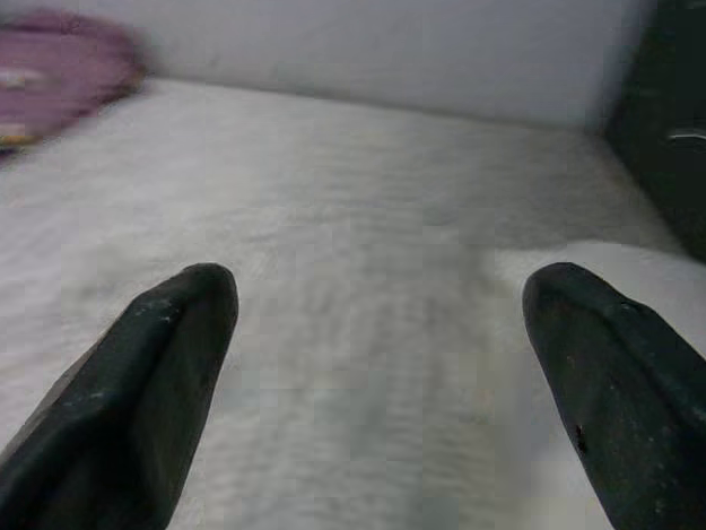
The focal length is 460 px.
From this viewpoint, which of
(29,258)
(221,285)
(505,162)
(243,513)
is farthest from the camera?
(505,162)

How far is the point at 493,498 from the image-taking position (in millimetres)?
428

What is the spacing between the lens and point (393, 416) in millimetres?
489

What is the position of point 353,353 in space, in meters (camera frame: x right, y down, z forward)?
(0.000, 0.106, 0.554)

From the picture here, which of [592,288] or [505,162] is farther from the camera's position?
[505,162]

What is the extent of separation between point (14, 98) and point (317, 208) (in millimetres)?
774

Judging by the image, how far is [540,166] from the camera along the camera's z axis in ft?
3.28

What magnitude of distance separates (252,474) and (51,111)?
94.4cm

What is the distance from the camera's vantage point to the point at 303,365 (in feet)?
1.75

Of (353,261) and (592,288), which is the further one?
(353,261)

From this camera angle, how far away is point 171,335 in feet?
0.23

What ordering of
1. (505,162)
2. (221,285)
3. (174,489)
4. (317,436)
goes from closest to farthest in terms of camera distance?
(174,489) < (221,285) < (317,436) < (505,162)

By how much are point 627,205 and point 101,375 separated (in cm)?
101.8

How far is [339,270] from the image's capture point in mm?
674

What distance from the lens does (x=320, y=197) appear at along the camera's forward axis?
2.750ft

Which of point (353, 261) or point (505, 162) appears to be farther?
point (505, 162)

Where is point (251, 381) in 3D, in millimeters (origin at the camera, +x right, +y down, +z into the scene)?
(-113, 129, 510)

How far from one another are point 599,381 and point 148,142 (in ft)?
3.44

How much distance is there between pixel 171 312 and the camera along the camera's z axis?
0.07m

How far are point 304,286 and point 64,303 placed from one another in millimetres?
307

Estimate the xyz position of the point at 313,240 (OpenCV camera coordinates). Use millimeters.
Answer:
(-63, -39, 730)

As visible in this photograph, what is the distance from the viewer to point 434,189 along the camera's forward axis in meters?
0.89

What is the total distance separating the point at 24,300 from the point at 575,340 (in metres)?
0.69
